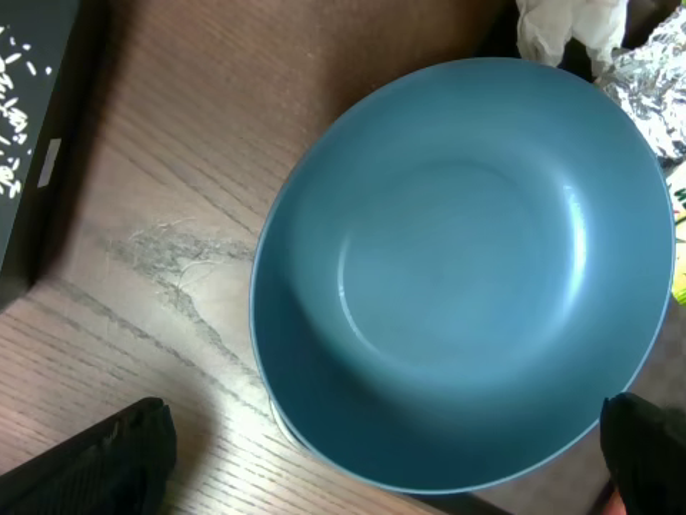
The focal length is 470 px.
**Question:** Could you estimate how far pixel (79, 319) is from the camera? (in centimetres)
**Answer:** 25.4

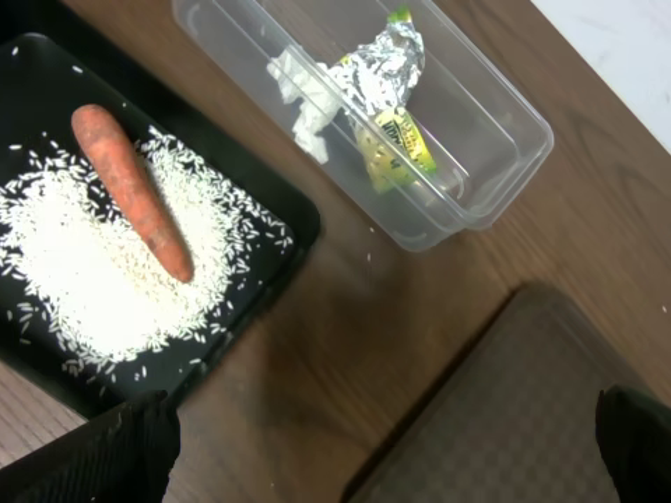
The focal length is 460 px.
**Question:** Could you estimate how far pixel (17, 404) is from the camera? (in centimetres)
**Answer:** 28.1

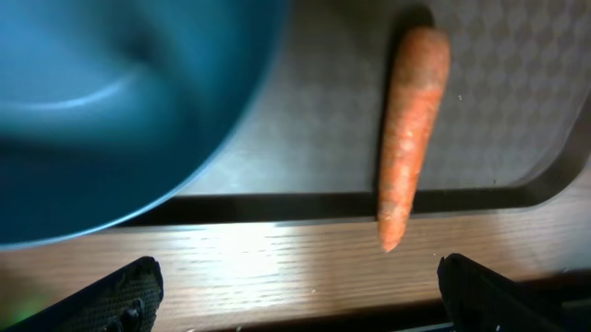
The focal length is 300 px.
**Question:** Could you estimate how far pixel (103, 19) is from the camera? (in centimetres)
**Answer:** 13.5

